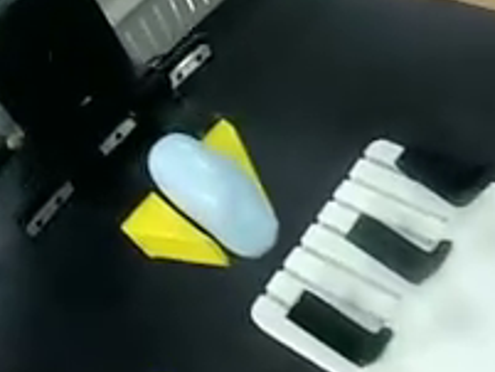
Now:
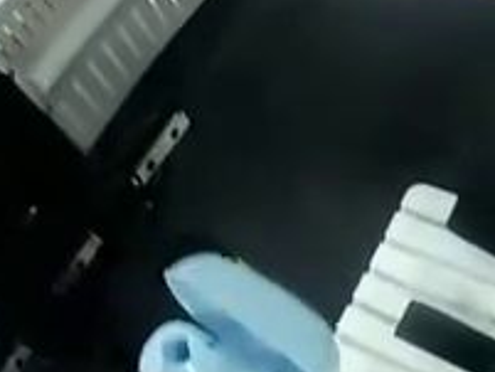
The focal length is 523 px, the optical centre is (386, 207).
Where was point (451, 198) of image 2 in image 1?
[400, 149]
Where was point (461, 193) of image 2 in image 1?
[411, 147]
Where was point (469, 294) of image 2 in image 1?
[408, 219]
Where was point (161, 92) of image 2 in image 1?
hidden
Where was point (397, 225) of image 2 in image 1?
[359, 168]
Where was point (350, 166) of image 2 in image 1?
[330, 125]
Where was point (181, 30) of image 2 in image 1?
[206, 17]
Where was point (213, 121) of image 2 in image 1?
[224, 88]
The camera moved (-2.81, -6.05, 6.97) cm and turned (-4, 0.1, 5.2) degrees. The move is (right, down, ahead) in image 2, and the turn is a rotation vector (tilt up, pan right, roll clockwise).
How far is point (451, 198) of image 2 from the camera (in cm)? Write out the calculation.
Match in image 1: (400, 149)
Lens distortion: small
With the camera's turn undone = (400, 149) rotated by (4, -0.1, -5.2) degrees = (392, 111)
Disparity in y = 111 - 198 = -87 px
Pixels from centre = 111 - 207 = -96 px
Depth = (focal length * move down - pixels from centre * move ahead) / disparity = (523 * (-6.05) - (-96) * 6.97) / (-87) = (-3164.15 - (-669.12)) / (-87) = -2495.03 / (-87) = 28.7 cm
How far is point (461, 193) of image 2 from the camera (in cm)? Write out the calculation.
Match in image 1: (411, 147)
Lens distortion: small
With the camera's turn undone = (411, 147) rotated by (4, -0.1, -5.2) degrees = (403, 108)
Disparity in y = 108 - 193 = -85 px
Pixels from centre = 108 - 207 = -99 px
Depth = (focal length * move down - pixels from centre * move ahead) / disparity = (523 * (-6.05) - (-99) * 6.97) / (-85) = (-3164.15 - (-690.03)) / (-85) = -2474.12 / (-85) = 29.1 cm
